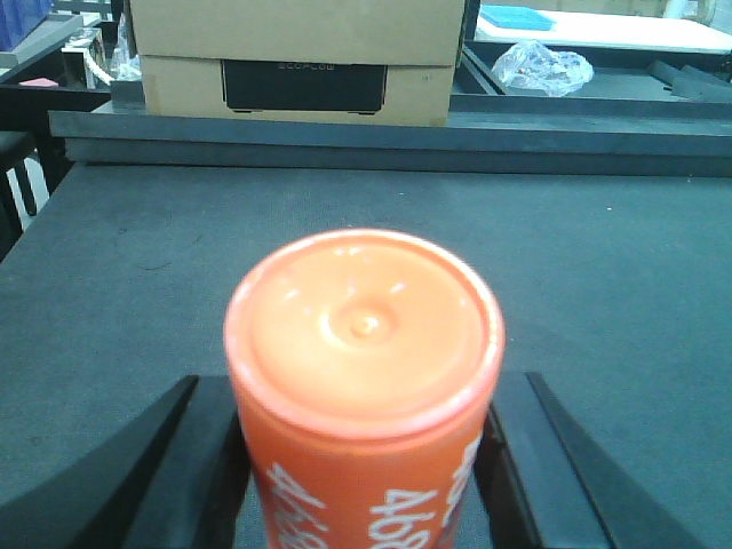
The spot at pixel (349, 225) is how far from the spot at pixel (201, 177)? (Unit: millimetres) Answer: 273 millimeters
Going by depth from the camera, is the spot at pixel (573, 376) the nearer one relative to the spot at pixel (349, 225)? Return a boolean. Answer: true
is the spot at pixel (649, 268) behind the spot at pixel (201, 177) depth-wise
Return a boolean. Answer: false
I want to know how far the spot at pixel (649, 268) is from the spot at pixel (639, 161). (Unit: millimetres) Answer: 307 millimeters
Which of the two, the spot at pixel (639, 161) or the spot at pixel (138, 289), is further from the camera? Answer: the spot at pixel (639, 161)
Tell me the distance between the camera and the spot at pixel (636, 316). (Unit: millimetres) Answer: 661 millimeters
